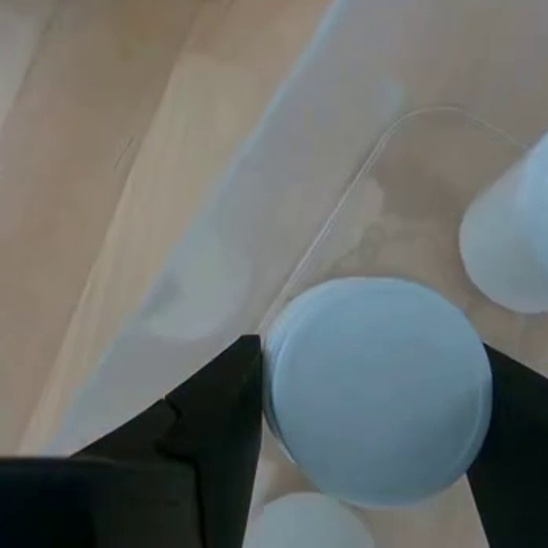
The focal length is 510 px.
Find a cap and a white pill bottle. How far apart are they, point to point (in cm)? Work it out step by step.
Cap: at (277, 394), depth ~ 8.3 cm
White pill bottle: at (376, 394), depth ~ 8.2 cm
Gap across the image ~ 1.6 cm
Depth gap = 8.3 - 8.2 = 0.1 cm
Straight-line distance = sqrt(gap across the image**2 + depth gap**2) = sqrt(1.6**2 + 0.1**2) = 1.6 cm
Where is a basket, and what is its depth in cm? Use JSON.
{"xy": [416, 187], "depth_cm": 15.8}
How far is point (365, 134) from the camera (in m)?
0.161
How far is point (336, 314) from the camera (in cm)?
8.4
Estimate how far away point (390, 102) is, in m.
0.162
